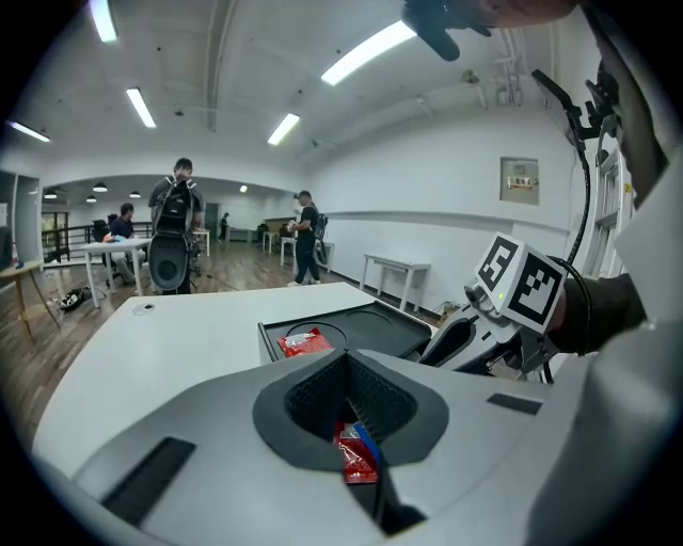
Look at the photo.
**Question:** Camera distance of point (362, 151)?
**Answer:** Approximately 273 cm

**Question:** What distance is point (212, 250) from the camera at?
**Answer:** Approximately 414 cm

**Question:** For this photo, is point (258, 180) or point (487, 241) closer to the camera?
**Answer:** Point (487, 241)

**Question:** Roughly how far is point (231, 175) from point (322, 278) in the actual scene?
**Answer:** Approximately 341 cm

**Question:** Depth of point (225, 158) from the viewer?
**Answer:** Approximately 287 cm

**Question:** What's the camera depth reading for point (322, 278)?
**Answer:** Approximately 322 cm

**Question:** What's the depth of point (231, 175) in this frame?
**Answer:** Approximately 312 cm

